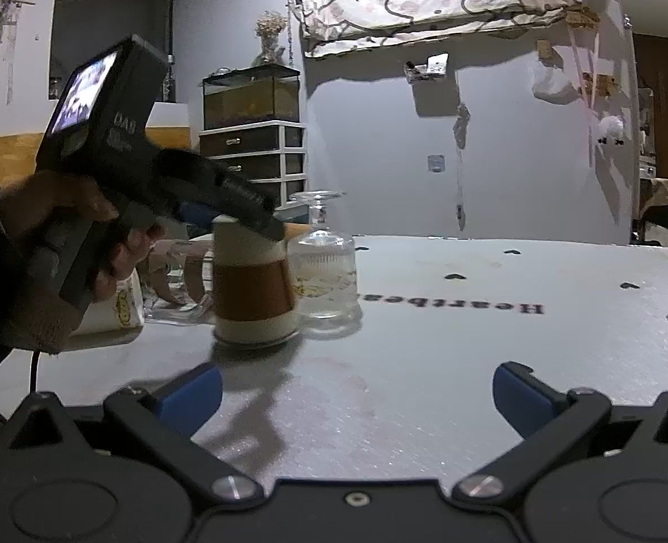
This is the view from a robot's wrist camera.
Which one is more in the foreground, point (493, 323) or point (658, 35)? point (493, 323)
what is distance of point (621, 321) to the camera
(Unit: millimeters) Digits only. 343
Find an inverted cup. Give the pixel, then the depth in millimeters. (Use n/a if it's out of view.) (253, 285), 344 millimeters
